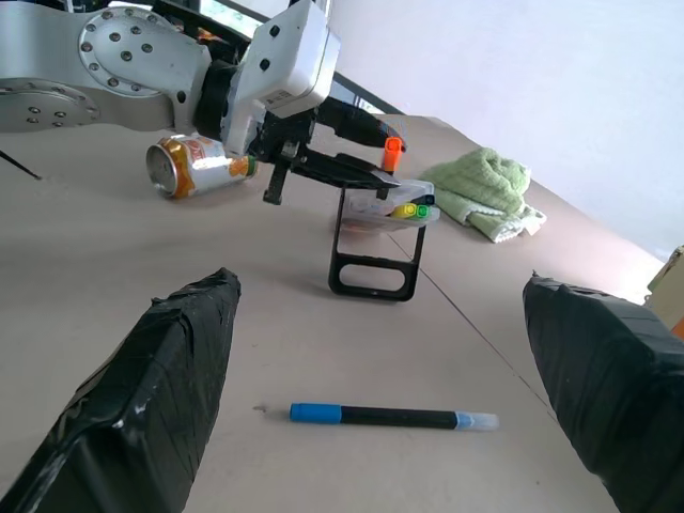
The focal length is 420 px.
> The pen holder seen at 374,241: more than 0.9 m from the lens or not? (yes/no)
no
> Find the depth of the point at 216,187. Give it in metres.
0.44 m
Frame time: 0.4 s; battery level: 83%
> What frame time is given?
0.4 s
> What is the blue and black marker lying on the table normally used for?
It is normally used for writing or drawing.
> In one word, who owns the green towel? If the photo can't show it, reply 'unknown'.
Unknown
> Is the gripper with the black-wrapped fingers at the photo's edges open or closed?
It is open.
